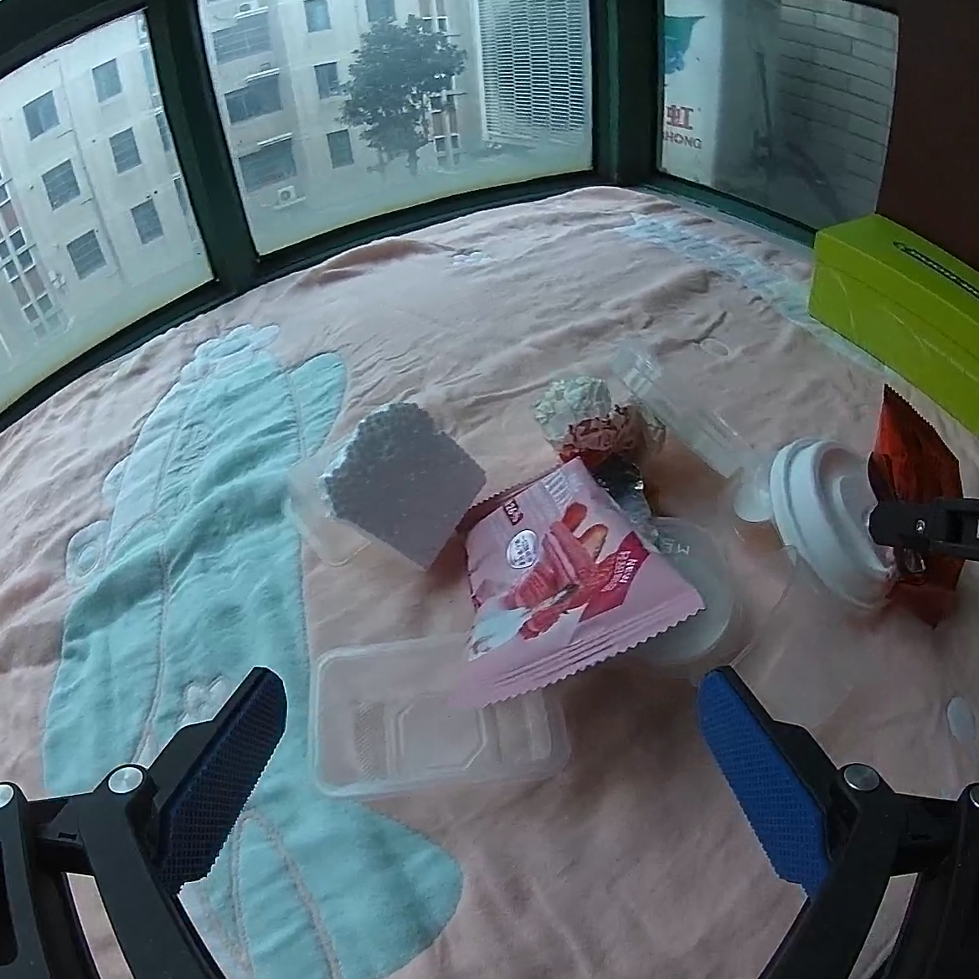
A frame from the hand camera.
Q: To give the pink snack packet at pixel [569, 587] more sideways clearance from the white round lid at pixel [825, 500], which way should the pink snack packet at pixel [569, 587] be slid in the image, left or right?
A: left
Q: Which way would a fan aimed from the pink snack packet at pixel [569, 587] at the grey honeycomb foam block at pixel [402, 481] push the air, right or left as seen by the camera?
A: left
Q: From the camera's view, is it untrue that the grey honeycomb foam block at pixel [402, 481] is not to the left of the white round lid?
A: yes
